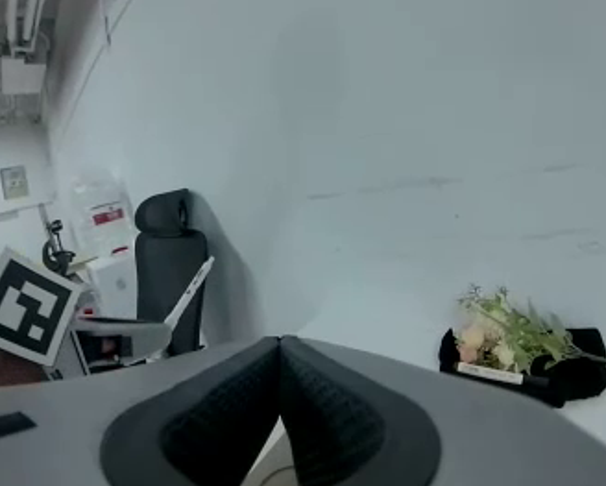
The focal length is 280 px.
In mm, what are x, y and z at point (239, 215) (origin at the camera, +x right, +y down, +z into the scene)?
(-196, -83, 840)

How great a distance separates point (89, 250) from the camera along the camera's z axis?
1.368m

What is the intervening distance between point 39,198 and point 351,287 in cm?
539.6

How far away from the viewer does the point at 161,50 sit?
85.8 centimetres

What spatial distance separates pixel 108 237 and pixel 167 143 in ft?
2.490

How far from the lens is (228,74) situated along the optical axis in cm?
69.6

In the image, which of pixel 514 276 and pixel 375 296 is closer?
pixel 514 276

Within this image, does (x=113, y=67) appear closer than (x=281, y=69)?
No

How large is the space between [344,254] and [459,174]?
0.304 m

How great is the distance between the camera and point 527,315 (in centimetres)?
44.7

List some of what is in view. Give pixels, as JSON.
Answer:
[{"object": "tray", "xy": [581, 377]}]

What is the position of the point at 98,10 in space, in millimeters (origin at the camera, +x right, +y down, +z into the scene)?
(-1321, -1475, 1146)

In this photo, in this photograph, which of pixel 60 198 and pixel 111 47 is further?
pixel 60 198

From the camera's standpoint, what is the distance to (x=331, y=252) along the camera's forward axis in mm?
673

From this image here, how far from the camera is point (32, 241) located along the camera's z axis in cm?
348.8

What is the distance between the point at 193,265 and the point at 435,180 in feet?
2.458

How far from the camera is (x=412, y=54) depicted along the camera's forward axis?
0.424 m

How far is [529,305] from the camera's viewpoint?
44.3 centimetres
